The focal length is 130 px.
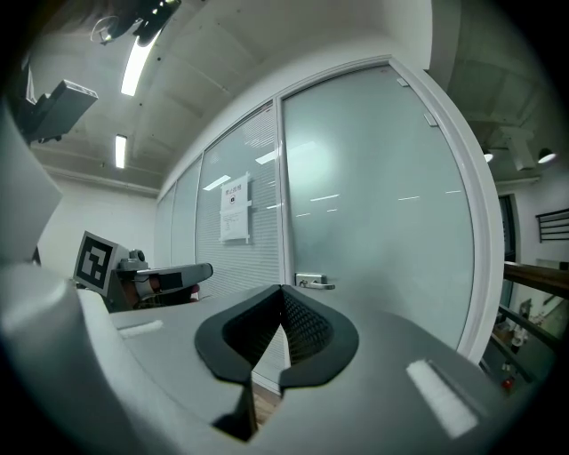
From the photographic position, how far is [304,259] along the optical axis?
2.085 ft

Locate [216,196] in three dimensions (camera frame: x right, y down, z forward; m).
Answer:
(-0.579, -0.224, 1.028)

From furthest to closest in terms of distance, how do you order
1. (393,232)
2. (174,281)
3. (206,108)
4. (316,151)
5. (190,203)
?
(206,108)
(190,203)
(316,151)
(393,232)
(174,281)

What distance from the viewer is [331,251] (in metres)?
0.572

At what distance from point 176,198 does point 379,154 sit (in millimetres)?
2377

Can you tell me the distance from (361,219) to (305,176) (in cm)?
34.5

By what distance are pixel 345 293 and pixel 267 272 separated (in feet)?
1.345

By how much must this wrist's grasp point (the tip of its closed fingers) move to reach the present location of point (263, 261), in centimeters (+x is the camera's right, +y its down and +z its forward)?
(-11.9, 15.8, 61.8)

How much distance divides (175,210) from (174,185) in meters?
0.557

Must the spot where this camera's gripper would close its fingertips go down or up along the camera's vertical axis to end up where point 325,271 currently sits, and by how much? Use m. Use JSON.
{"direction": "down", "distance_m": 0.164}

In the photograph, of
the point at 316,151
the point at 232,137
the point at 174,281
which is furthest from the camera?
the point at 232,137

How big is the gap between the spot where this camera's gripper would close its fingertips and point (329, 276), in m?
0.534

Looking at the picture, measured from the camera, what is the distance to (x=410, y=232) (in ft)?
1.324

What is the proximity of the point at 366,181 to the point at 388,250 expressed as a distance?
29.5 centimetres

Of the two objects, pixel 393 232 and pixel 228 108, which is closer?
pixel 393 232

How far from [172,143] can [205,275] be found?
373.3 cm

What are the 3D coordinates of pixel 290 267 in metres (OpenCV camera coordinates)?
(0.020, 0.220, 0.646)

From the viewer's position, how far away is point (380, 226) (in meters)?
0.469

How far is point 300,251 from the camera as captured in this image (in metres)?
0.648

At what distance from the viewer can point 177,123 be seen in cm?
184.4

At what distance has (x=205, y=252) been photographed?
104.3cm

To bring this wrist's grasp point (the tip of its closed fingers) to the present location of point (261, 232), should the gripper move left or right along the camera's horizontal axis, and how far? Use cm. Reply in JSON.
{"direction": "left", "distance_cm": 13.2}

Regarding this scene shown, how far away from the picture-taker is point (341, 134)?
0.569 metres

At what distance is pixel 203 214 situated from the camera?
1118mm

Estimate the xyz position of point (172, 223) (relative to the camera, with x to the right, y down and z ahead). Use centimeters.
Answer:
(-168.7, -0.4, 164.6)

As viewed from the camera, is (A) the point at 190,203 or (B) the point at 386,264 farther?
(A) the point at 190,203

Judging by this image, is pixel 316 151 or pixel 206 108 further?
pixel 206 108
